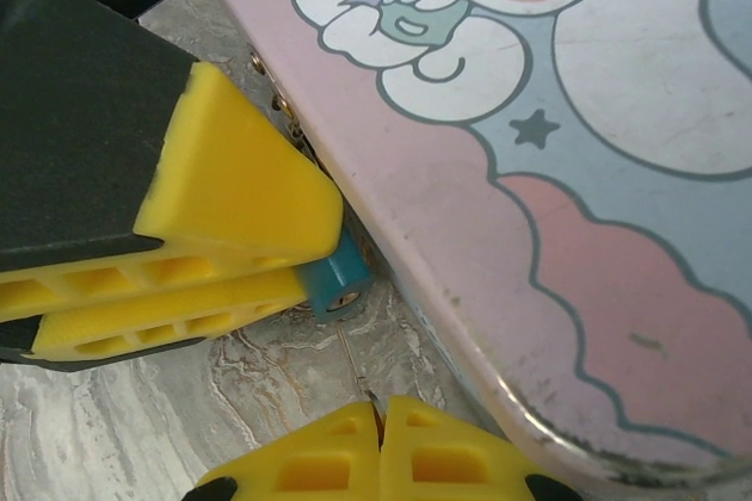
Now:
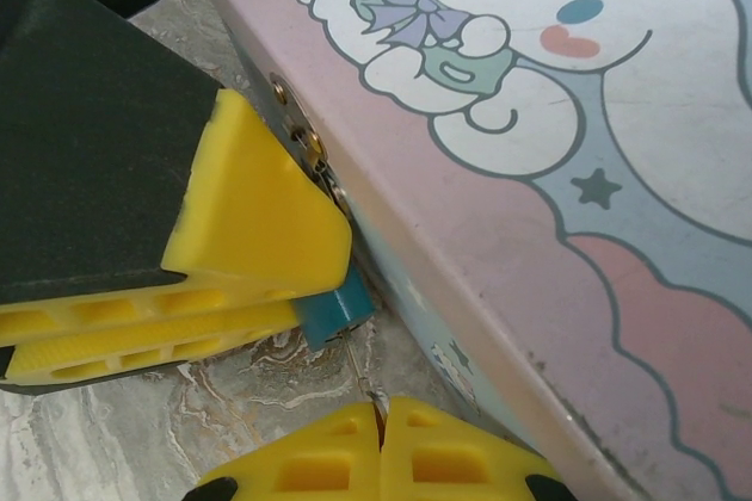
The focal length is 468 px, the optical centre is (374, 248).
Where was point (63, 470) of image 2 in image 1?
[121, 427]
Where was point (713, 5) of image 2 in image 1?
out of view
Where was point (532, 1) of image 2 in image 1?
out of view
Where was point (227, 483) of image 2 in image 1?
on the gripper
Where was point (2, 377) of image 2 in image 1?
moved
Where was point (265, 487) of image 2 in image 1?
on the gripper
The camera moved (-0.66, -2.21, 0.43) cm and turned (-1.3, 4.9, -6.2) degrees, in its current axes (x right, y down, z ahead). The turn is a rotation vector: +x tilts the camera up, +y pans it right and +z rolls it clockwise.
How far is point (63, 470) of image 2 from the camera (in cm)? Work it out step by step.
In image 1: (121, 427)
Lens distortion: small
With the camera's turn undone = (121, 427) rotated by (1.3, -4.9, 6.2) degrees = (50, 392)
Disparity in y = 392 − 470 = -78 px
Pixels from centre = 392 − 248 = 144 px
Depth = (focal length × move down − pixels from centre × move ahead) ÷ disparity = (468 × (-2.21) − 144 × 0.43) ÷ (-78) = (-1034.28 − 61.92) ÷ (-78) = -1096.2 ÷ (-78) = 14.1 cm
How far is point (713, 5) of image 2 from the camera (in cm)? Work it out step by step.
In image 1: out of view, so can't triangulate
Depth ≈ 6.4 cm
